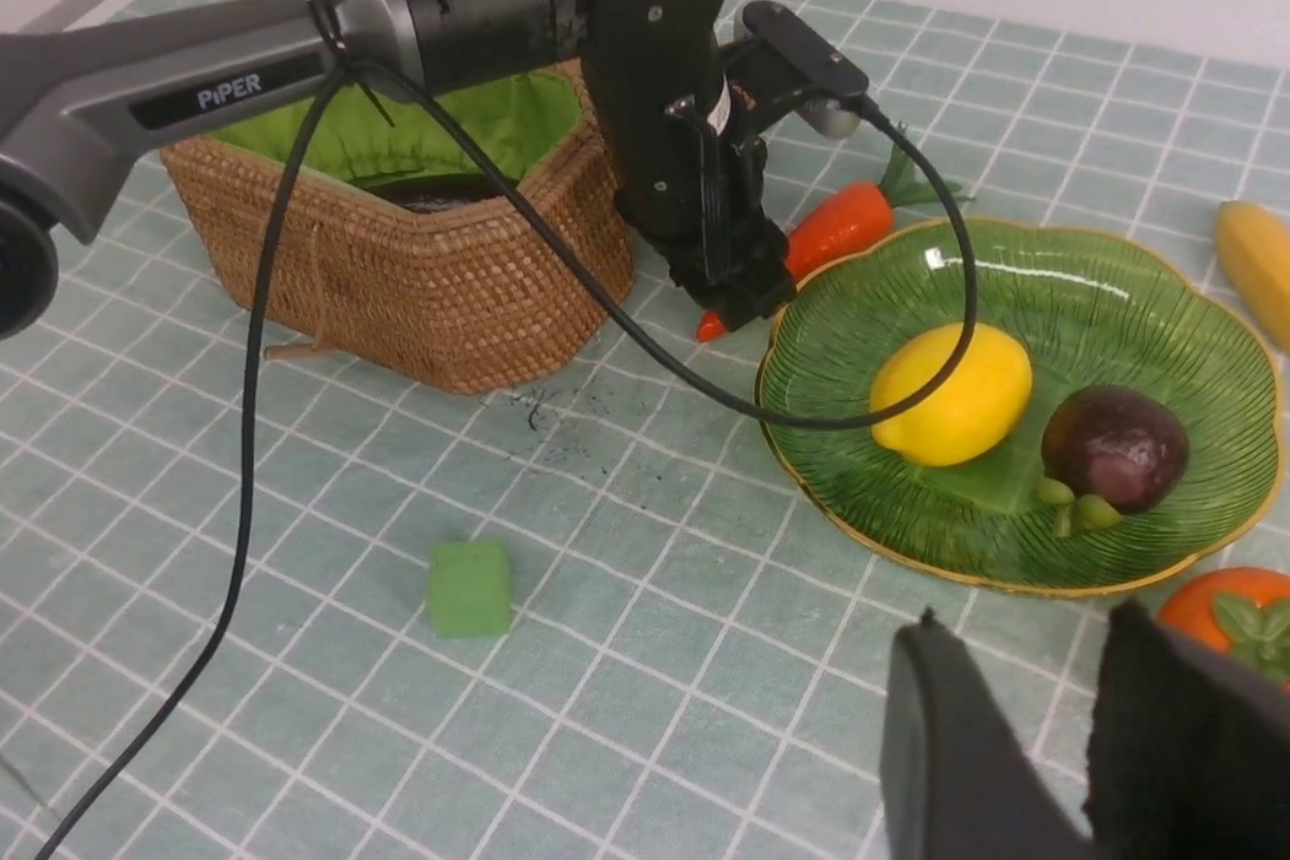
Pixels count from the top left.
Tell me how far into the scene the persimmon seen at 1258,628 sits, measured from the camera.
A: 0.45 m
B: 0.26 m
A
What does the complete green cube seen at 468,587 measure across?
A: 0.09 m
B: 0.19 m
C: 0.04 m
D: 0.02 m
C
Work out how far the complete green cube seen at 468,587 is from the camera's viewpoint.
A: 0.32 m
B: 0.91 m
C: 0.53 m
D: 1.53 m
C
